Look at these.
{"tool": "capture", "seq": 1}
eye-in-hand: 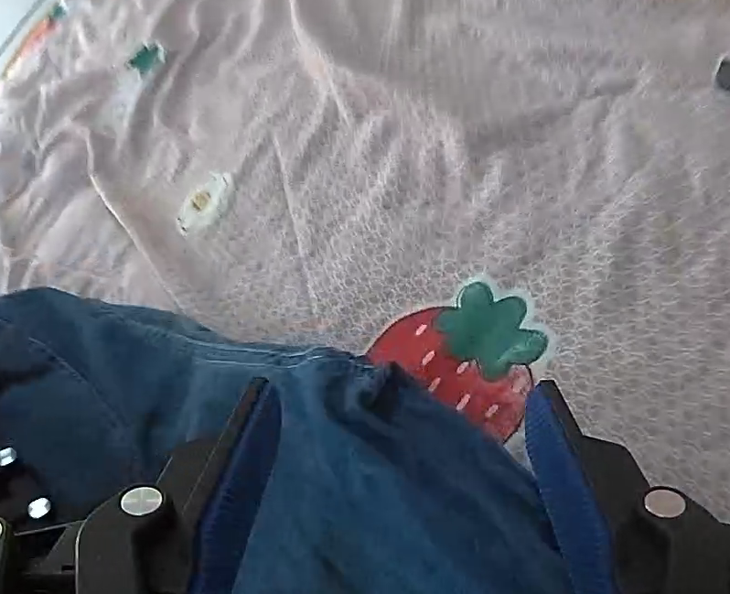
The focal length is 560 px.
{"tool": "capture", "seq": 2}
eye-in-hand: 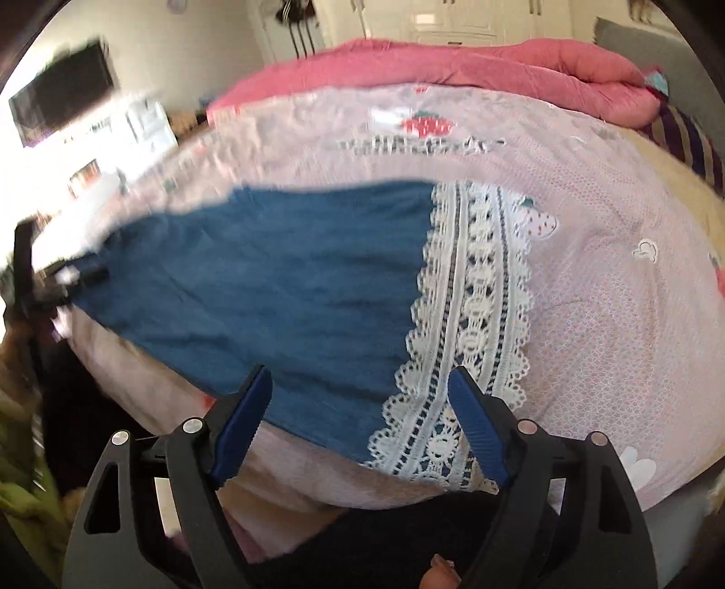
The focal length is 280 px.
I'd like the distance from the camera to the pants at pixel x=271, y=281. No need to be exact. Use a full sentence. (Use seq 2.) The distance from the camera to the pants at pixel x=271, y=281 is 20 centimetres.
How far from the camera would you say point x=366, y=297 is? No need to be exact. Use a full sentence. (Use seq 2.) Point x=366, y=297 is at a depth of 17 centimetres.
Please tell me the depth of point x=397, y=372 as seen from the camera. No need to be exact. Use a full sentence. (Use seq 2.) The range from the camera to point x=397, y=372 is 14 centimetres.
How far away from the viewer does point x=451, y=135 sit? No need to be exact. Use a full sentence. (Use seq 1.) Point x=451, y=135 appears at a camera distance of 20 centimetres.
